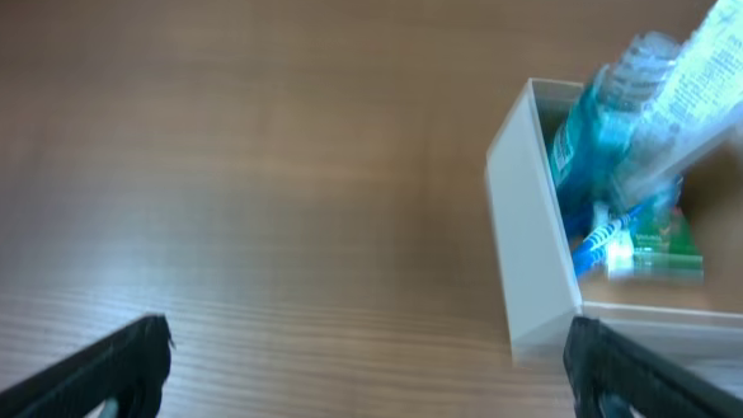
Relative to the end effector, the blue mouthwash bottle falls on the right.
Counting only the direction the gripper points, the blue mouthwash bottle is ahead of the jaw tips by 20.4 cm.
